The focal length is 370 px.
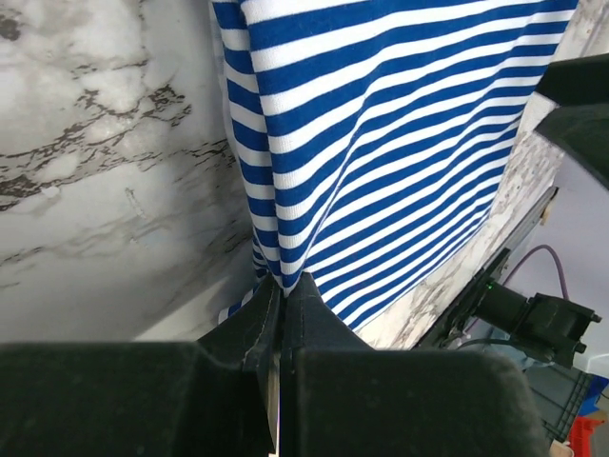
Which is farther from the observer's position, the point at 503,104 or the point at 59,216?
the point at 503,104

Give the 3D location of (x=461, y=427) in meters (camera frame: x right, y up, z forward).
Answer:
(0.013, -0.016, 0.030)

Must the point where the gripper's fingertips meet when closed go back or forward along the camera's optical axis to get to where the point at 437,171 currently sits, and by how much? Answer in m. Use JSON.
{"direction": "forward", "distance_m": 0.042}

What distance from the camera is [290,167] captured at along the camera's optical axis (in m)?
0.105

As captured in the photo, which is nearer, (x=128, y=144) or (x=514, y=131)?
(x=128, y=144)

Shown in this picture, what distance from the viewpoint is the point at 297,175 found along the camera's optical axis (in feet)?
0.352

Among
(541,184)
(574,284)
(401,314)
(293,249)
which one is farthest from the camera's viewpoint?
(574,284)

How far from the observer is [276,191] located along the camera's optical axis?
0.357 ft

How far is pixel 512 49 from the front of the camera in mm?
183

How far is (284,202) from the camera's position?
11.0 cm

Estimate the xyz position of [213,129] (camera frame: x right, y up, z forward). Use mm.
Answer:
(-29, 32, 116)

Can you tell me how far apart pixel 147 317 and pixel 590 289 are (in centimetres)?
90.9

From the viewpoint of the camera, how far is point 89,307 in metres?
0.112

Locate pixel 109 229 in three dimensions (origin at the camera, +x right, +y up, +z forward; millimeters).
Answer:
(-56, 1, 106)

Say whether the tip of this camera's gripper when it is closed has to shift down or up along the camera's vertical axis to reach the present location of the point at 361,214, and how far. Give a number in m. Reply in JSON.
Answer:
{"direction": "up", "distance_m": 0.027}

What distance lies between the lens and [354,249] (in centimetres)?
17.3

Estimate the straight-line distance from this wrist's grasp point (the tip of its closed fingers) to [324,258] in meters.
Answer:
0.020

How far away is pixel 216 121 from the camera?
0.380 ft

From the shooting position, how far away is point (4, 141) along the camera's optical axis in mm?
80

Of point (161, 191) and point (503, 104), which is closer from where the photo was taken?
point (161, 191)

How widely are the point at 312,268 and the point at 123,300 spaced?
0.072 meters

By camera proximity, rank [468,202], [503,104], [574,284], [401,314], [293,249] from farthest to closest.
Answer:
[574,284] > [401,314] > [468,202] > [503,104] > [293,249]

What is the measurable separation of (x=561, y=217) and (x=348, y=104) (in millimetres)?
790

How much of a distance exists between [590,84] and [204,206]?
25.1cm

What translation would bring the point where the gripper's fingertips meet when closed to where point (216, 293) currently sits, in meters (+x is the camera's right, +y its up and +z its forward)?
(-0.030, -0.006, 0.001)

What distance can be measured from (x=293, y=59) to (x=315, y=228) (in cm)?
5.4
